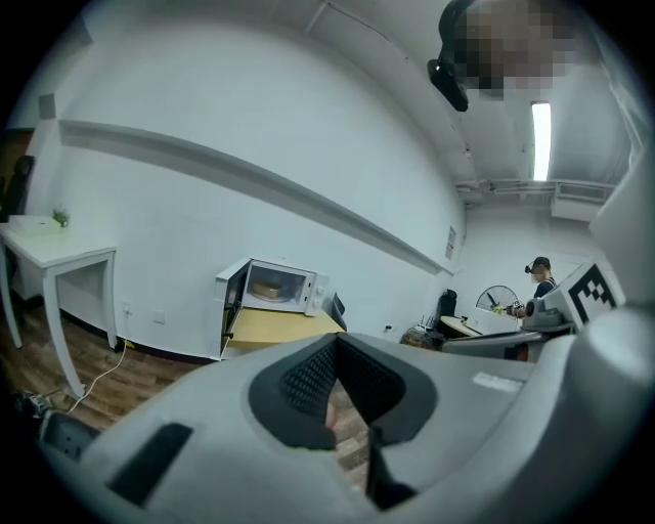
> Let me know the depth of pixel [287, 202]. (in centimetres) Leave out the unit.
108.8
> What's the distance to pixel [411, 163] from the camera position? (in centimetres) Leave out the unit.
152.0
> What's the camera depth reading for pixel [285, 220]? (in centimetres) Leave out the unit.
110.2
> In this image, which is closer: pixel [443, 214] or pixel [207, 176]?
pixel [207, 176]
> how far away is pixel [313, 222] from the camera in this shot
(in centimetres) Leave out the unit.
121.5
